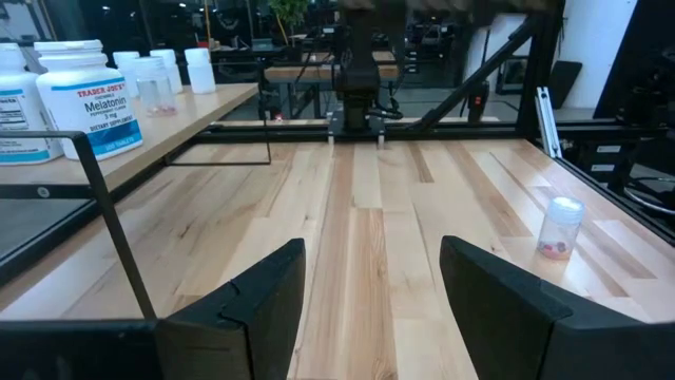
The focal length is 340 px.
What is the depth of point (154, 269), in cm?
37.8
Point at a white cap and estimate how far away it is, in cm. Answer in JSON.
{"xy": [565, 211], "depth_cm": 34.8}
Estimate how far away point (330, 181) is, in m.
0.574
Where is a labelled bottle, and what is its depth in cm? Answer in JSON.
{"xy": [200, 69], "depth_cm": 49.5}
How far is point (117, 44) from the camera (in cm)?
328.9
